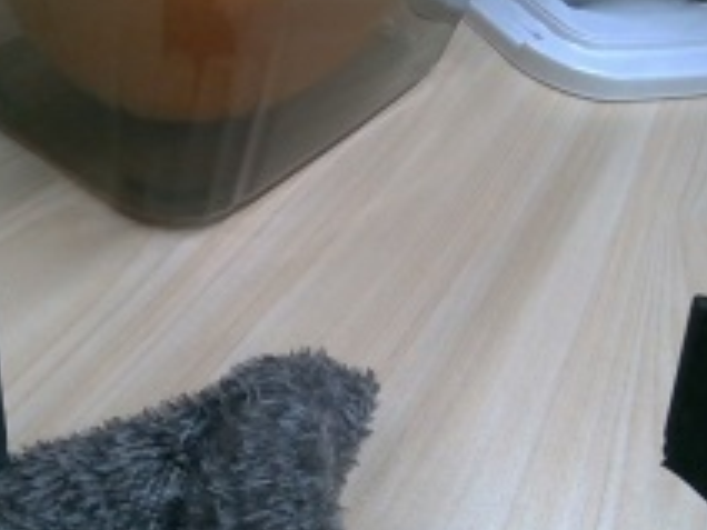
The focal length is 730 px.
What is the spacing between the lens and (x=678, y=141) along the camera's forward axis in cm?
35.5

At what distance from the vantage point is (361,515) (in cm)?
17.3

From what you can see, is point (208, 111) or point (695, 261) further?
point (695, 261)

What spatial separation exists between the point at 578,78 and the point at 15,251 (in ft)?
0.889

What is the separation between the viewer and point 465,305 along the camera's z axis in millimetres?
236

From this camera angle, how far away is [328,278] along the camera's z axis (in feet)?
0.748

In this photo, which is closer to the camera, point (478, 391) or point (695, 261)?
point (478, 391)

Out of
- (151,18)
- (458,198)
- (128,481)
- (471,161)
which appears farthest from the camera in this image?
(471,161)

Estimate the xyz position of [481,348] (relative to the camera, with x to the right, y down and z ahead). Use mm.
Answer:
(38, 25, 224)

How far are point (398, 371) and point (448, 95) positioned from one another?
16.5cm

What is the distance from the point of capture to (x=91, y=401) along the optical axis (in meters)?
0.174

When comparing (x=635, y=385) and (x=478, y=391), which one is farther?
(x=635, y=385)

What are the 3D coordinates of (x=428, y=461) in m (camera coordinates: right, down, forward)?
(0.019, 0.051, 0.190)

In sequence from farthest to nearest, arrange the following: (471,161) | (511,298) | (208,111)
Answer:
(471,161) > (511,298) > (208,111)

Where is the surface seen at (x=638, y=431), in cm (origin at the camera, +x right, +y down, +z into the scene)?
(8.1, 4.8, 21.8)

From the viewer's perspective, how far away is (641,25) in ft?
1.344

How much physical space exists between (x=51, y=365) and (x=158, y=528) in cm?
6.0

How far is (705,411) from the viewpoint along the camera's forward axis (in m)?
0.082

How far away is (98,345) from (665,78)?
0.311 m

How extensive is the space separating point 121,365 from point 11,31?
104mm

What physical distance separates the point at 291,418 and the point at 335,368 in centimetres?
2.7

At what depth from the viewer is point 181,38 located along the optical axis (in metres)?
0.176

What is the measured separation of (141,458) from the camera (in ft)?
0.492
